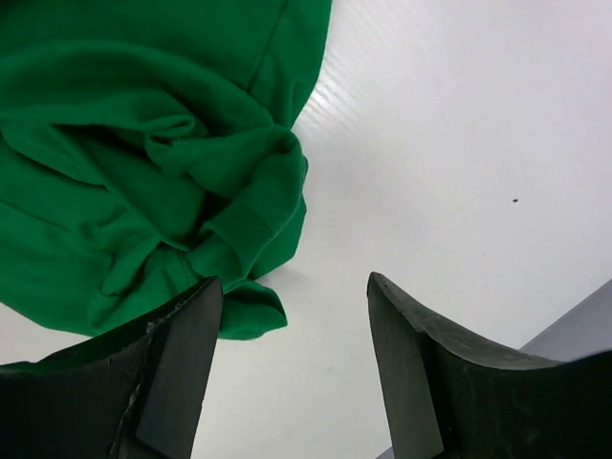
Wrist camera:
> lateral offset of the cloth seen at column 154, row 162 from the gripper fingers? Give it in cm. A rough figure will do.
left by 6
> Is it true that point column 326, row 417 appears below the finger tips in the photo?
Yes.
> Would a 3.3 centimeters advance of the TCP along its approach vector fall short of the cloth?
Yes.
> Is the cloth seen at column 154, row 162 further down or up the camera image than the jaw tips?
Up.
